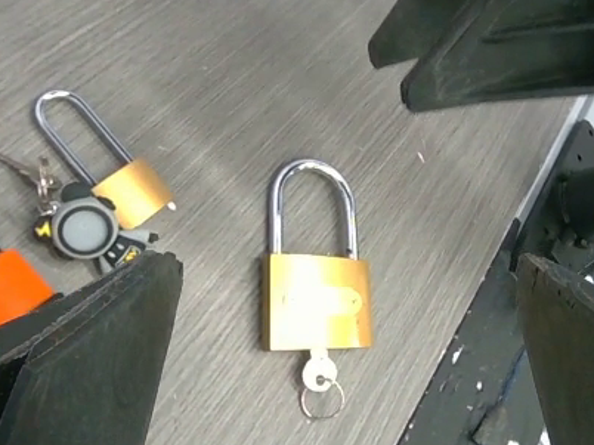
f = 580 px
**Question:** I'd like the distance from the camera to the key at pixel (316, 377). Reply in plain English.
**Answer:** Its depth is about 12.5 inches.

**Question:** Let me know the depth of the spot at (155, 259). Reply in plain English.
**Answer:** About 5.5 inches from the camera.

**Question:** Depth estimate for the spot at (142, 95), please. Reply in plain English.
**Answer:** 11.9 inches or so.

**Question:** What depth does the camera see the spot at (49, 105) at? Reply in plain English.
**Answer:** I'd estimate 10.9 inches.

